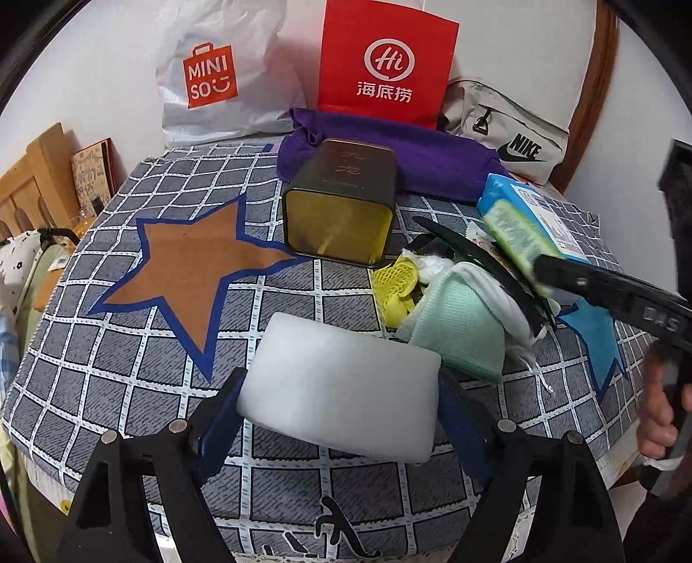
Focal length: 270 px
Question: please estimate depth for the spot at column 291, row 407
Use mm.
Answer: Estimated at 91 mm.

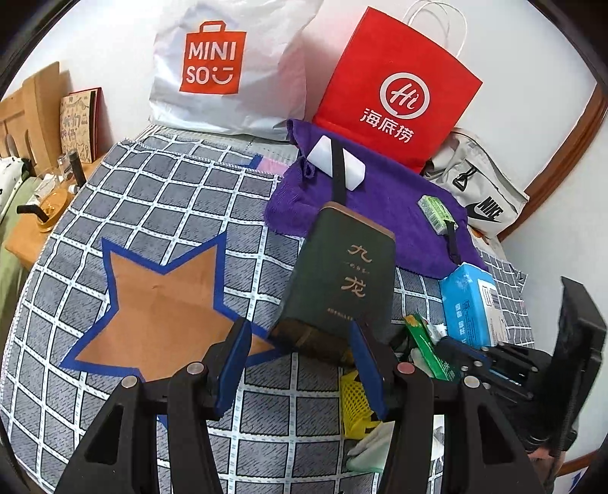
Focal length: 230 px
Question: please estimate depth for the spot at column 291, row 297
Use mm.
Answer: Estimated at 145 mm.

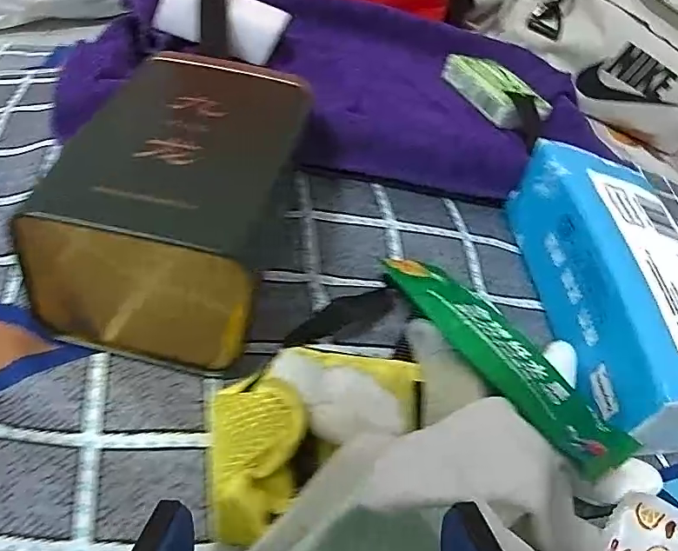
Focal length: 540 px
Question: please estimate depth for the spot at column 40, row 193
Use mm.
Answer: Estimated at 142 mm.

